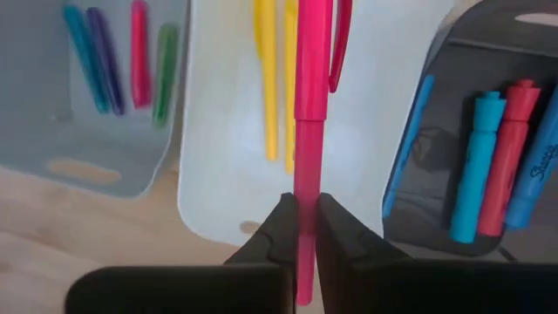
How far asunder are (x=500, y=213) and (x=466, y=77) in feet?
0.367

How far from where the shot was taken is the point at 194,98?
0.173m

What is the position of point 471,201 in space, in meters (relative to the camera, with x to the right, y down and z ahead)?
(0.157, 0.033, 0.225)

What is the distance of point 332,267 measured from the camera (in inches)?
2.83

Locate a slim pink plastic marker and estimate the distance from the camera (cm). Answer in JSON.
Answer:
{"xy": [310, 96], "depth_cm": 9.2}

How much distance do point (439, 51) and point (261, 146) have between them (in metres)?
0.161

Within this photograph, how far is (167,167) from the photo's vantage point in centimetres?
27.6

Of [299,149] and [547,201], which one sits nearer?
[299,149]

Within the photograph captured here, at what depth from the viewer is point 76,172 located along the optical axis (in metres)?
0.221

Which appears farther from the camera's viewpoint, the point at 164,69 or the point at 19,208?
the point at 19,208

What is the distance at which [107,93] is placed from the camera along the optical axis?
25.9cm

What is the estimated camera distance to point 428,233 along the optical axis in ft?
0.841

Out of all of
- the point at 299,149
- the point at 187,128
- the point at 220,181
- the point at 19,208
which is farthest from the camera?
the point at 19,208

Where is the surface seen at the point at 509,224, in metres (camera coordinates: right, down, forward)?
(0.190, 0.053, 0.227)

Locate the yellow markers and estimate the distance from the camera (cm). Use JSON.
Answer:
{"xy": [270, 83], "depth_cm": 23.6}

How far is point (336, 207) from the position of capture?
0.302 feet

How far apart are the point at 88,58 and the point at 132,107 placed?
0.181ft

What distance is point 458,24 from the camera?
208mm

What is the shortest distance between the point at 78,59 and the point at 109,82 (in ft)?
0.122
